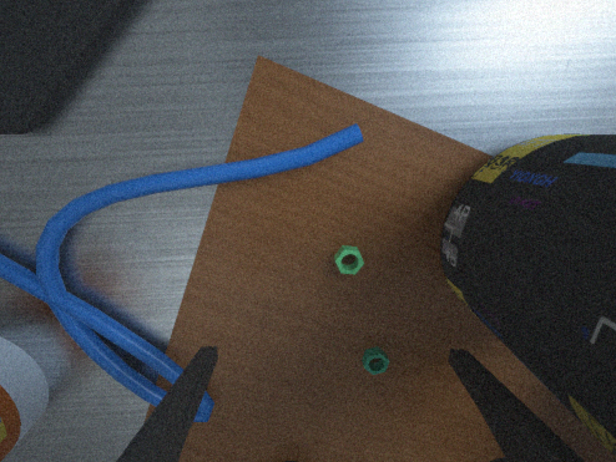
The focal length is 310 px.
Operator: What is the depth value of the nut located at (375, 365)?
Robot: approx. 13.8 cm
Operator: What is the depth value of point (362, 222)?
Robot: approx. 12.0 cm
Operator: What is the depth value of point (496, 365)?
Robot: approx. 14.2 cm
